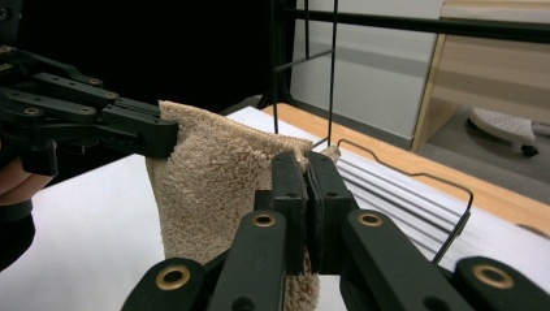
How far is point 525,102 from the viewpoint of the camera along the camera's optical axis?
44.03 inches

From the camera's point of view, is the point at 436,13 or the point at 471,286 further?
the point at 436,13

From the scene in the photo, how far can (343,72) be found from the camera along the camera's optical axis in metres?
1.622

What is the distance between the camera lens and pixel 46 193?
448 millimetres

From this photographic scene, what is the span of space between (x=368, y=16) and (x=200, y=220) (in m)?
1.145

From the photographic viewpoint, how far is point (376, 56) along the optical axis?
144.2cm

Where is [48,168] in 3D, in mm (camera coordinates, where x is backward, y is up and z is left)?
(-172, -8, 139)

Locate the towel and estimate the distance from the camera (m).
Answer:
(213, 189), 0.163 m

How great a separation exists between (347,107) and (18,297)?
1.636 meters

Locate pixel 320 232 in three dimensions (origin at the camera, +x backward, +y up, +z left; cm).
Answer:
(-7.9, -2.1, -1.3)

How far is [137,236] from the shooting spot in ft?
1.207

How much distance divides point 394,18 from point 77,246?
1120 mm

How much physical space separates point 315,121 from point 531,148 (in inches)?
55.89

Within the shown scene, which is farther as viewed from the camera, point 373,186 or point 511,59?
point 511,59

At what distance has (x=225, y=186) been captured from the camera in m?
0.161

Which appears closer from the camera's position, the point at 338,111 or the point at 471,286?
the point at 471,286

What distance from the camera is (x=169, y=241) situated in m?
0.184

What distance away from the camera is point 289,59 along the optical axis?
5.167 ft
